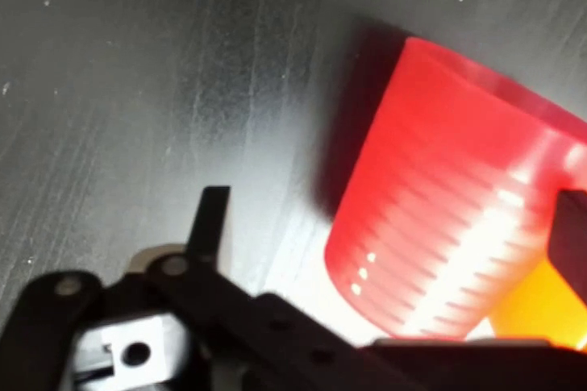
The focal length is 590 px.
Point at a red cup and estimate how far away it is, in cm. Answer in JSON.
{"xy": [476, 151], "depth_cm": 16.0}
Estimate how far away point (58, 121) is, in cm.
22.2
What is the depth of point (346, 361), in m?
0.083
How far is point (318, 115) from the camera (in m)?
0.228
